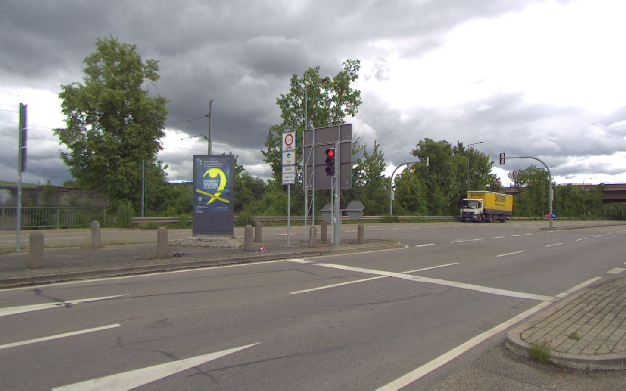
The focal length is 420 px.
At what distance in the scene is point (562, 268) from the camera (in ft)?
36.1

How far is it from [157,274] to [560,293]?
7577 millimetres

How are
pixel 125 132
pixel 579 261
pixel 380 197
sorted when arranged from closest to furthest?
pixel 579 261, pixel 125 132, pixel 380 197

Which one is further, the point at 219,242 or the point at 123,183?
the point at 123,183

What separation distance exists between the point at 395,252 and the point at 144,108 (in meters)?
16.6

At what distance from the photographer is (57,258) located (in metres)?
9.00

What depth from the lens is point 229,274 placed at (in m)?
8.52

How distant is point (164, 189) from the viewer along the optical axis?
27.2 metres

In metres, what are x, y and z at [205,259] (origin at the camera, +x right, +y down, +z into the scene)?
(-2.58, 1.47, 10.05)

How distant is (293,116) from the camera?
37.0 m

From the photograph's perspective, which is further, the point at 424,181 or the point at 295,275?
the point at 424,181

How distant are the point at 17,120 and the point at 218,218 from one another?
6.20 metres

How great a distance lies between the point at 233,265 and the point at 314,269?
190cm

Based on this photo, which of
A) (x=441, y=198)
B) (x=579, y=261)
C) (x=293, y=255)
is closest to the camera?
(x=293, y=255)

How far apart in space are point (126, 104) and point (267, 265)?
56.1ft

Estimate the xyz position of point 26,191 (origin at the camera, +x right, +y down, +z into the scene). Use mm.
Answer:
(-17608, -213, 25238)

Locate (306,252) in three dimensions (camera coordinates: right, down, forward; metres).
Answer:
(-0.22, 1.63, 12.64)

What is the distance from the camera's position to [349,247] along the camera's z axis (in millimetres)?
14096

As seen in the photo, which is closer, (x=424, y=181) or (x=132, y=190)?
(x=132, y=190)

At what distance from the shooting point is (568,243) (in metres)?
18.2

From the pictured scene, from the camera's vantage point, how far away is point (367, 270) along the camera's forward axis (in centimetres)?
954

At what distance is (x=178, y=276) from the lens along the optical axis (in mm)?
8263

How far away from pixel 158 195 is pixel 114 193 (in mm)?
3197
